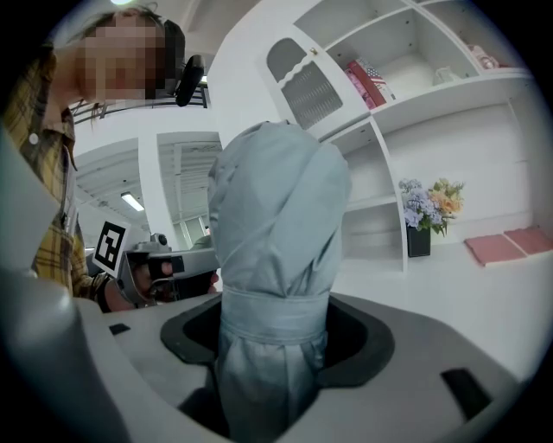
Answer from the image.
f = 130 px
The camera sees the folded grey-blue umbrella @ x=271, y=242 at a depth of 6.4 centimeters.
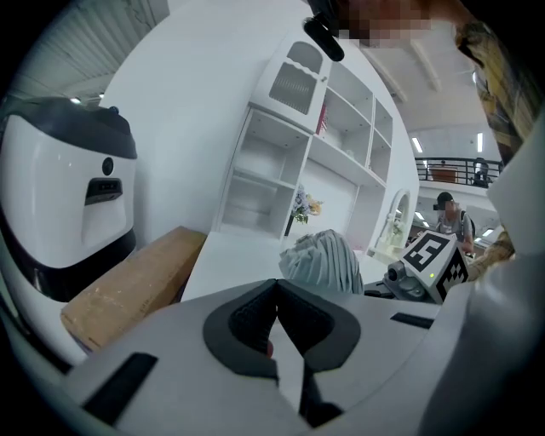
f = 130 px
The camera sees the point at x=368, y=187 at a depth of 86.4 centimeters.
